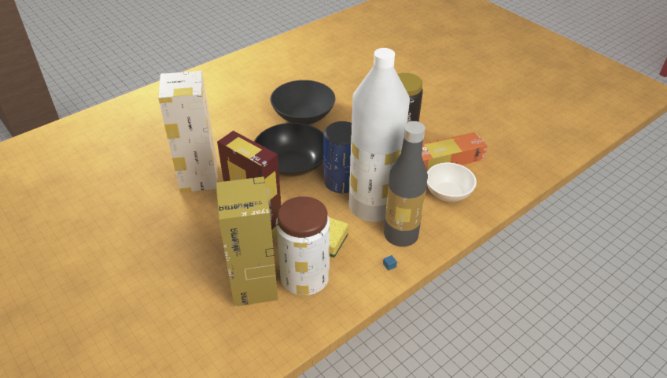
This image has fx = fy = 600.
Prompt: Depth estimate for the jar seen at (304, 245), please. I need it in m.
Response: 0.856

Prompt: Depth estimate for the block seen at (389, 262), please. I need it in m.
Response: 0.974

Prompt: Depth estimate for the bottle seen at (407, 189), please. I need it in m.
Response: 0.927

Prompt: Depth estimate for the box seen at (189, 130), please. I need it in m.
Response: 1.016

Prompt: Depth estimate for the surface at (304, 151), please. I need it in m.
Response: 1.190

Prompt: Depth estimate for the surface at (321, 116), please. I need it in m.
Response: 1.224

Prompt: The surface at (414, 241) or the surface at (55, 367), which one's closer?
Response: surface at (55, 367)

